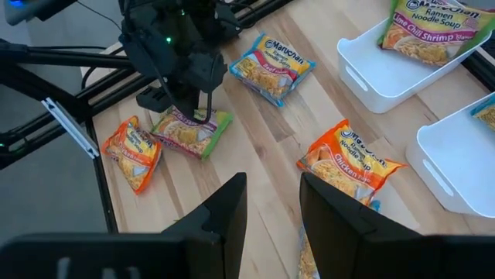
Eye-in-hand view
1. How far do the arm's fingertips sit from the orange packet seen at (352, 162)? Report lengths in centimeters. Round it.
32 cm
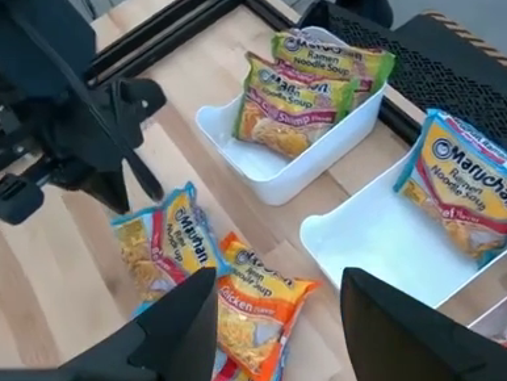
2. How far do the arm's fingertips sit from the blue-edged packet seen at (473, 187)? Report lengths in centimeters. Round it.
36 cm
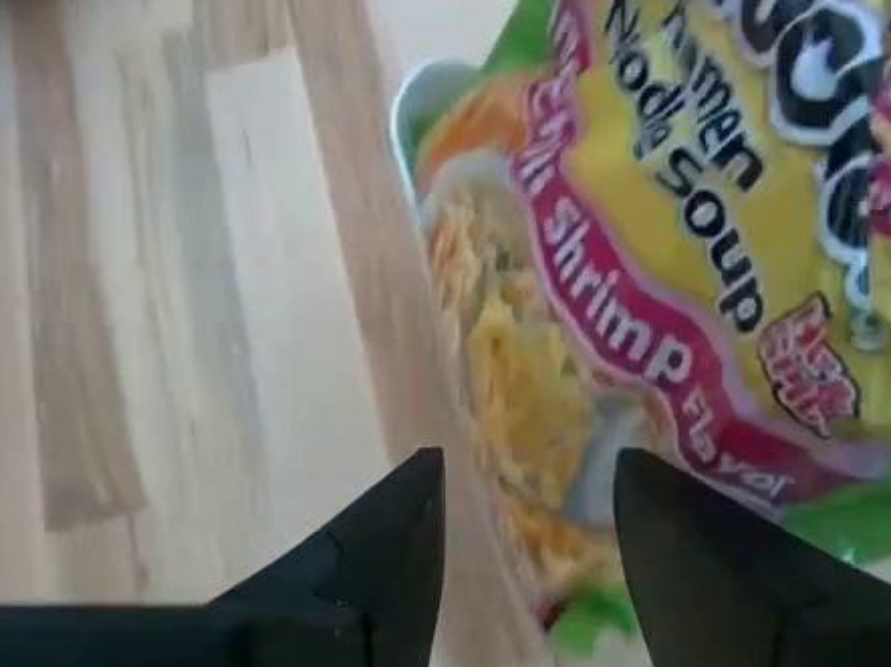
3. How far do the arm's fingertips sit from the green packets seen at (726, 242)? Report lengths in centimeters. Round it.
5 cm
